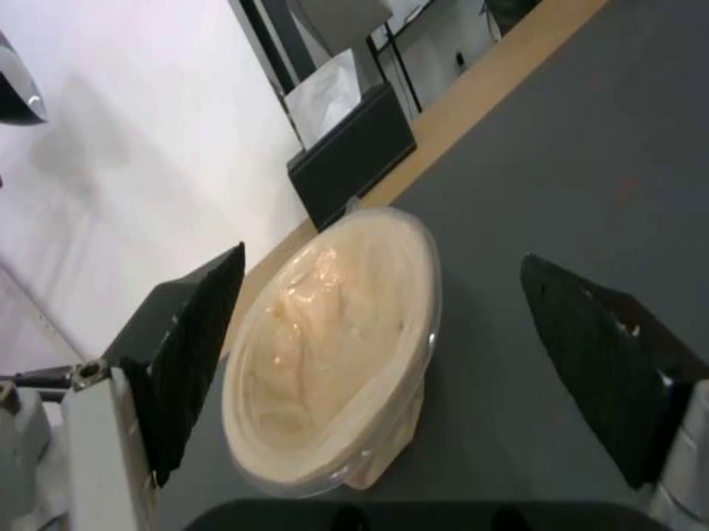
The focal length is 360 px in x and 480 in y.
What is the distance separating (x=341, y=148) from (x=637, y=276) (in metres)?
0.425

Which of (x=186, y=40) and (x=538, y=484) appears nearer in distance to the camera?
(x=538, y=484)

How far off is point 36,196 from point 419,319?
757mm

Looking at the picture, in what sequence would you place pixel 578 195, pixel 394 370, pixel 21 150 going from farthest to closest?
pixel 21 150 → pixel 578 195 → pixel 394 370

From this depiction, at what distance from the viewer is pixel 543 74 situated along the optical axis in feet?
1.536

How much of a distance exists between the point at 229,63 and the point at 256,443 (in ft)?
1.968

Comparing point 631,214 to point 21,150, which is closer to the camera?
point 631,214

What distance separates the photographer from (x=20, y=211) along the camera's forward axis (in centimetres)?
62.7

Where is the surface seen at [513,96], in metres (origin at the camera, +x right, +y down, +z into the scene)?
(0.215, -0.173, 0.480)

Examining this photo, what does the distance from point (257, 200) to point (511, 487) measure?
2.032ft

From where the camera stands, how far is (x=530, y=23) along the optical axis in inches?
26.33

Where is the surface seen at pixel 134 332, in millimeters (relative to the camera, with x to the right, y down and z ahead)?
(-51, 11, 84)

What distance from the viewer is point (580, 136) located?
32.2 cm

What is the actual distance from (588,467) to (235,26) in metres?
0.693

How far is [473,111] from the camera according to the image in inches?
21.03

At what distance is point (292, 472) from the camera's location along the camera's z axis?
15.5cm

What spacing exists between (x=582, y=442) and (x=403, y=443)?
89 millimetres

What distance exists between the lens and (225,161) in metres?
0.677

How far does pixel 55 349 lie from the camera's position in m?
0.658

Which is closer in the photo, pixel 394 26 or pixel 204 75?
pixel 204 75

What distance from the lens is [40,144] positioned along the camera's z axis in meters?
0.614

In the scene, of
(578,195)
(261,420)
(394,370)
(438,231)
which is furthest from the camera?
(438,231)

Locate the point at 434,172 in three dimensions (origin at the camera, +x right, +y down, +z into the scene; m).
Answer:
(0.106, -0.094, 0.469)
